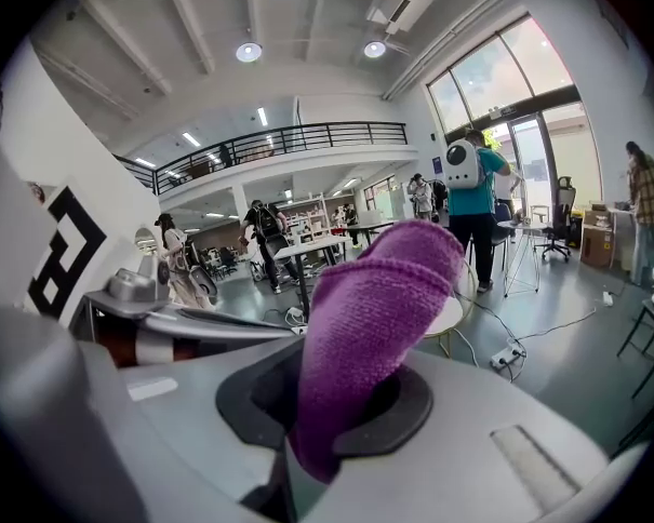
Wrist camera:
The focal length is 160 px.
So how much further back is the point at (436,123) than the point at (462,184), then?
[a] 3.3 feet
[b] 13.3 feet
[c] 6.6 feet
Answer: c
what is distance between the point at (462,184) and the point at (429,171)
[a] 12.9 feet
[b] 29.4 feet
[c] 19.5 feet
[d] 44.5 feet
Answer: a
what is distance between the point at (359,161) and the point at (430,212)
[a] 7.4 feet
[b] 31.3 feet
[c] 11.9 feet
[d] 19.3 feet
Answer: a
